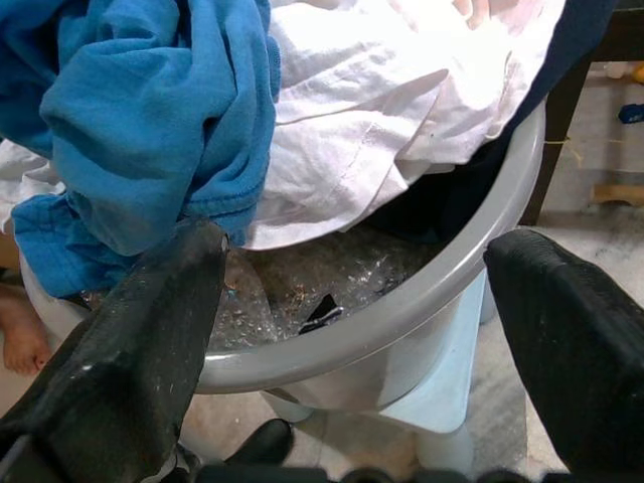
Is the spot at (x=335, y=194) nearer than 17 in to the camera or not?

Yes.

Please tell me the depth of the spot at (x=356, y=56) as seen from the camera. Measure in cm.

16.6

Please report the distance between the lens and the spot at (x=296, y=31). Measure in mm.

170

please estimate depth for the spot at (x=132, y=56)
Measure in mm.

129

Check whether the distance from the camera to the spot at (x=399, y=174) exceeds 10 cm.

Yes.

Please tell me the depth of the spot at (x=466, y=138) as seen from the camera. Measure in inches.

6.9

